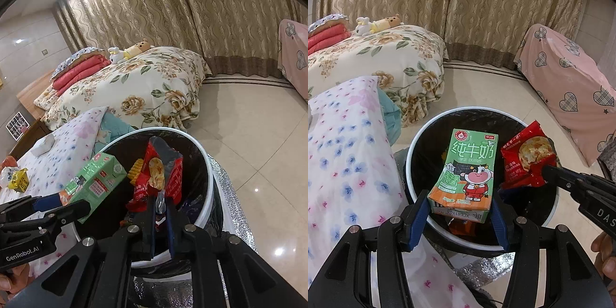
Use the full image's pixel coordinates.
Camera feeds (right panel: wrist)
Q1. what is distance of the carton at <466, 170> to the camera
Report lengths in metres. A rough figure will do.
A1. Approximately 0.12 metres.

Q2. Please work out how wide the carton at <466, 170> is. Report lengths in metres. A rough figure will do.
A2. Approximately 0.04 metres.

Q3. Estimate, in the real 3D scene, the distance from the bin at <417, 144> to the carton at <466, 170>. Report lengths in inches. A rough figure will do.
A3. Approximately 3 inches.

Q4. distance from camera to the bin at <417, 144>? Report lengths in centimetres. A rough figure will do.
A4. Approximately 18 centimetres.

